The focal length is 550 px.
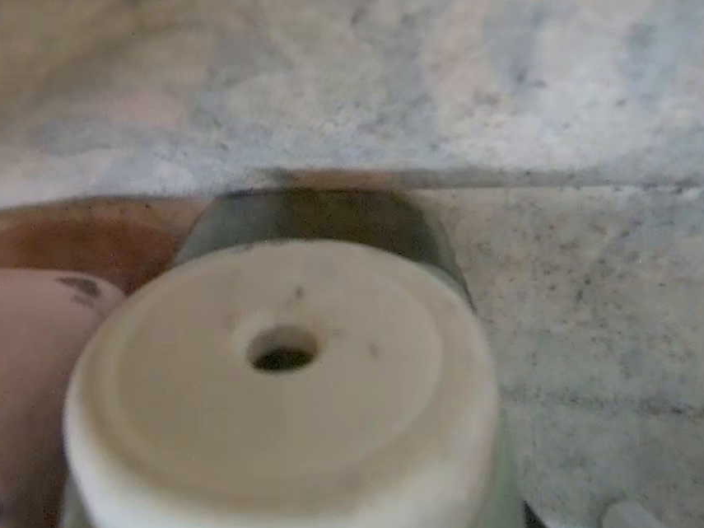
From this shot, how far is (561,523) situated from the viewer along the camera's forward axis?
145 millimetres

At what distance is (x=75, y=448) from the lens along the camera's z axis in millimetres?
66

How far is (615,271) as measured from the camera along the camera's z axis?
0.438 feet

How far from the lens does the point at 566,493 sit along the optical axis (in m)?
0.143

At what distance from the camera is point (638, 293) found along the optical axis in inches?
5.29

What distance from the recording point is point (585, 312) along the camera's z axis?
137mm

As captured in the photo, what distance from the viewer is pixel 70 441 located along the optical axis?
6.7 cm
